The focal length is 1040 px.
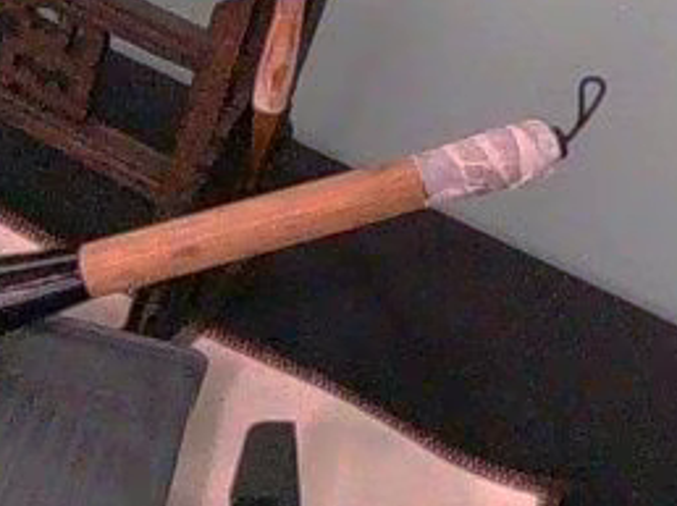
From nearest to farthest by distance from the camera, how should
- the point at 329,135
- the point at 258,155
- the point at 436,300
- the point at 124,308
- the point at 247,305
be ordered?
1. the point at 258,155
2. the point at 124,308
3. the point at 247,305
4. the point at 436,300
5. the point at 329,135

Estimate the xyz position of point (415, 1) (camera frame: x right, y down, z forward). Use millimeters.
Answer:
(34, -111, 447)

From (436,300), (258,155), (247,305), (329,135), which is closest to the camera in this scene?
(258,155)

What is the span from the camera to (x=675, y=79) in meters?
0.420

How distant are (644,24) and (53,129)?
23.7 centimetres

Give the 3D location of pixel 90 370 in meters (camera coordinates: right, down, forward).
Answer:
(-0.060, 0.028, 0.268)

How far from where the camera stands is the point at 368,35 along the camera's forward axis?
1.519 feet

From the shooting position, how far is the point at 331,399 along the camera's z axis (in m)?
0.353

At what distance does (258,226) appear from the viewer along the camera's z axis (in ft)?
0.777

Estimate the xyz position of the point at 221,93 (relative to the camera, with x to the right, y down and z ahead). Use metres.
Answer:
(-0.033, -0.046, 0.299)

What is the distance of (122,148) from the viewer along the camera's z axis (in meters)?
0.332

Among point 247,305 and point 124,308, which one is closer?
point 124,308

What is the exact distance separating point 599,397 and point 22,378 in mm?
225

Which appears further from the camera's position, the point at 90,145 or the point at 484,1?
the point at 484,1

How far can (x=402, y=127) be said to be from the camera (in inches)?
18.78

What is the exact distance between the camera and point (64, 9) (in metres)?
0.318

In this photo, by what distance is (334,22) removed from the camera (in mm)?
466

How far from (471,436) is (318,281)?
0.287 feet

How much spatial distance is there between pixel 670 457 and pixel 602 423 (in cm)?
2.8

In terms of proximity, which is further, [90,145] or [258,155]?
[90,145]

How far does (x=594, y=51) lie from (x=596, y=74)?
0.011m

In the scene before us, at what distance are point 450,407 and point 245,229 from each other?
15.9 cm

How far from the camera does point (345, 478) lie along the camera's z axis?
32.8cm
